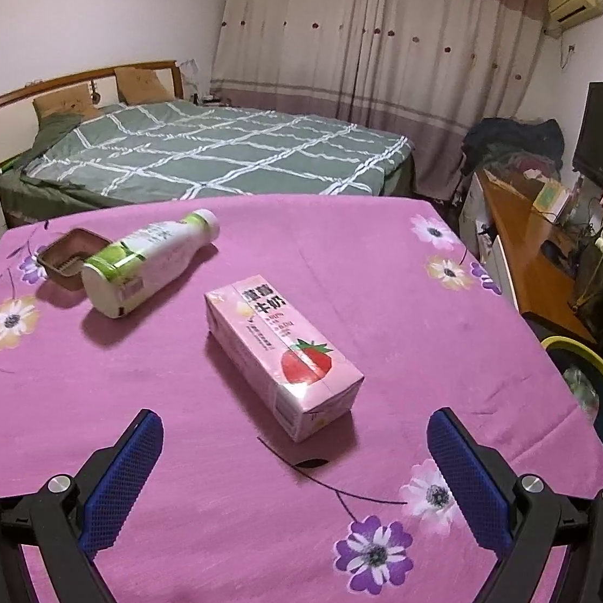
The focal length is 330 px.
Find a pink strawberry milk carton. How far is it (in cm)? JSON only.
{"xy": [281, 354], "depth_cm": 20.4}
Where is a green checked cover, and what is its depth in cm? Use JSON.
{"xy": [208, 152], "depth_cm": 122.5}
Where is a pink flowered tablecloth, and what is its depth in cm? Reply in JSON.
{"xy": [186, 535], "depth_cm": 15.1}
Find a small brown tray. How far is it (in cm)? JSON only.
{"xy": [65, 252], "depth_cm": 29.8}
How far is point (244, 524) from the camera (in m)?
0.161
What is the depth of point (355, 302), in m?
0.308
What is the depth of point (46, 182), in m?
1.030
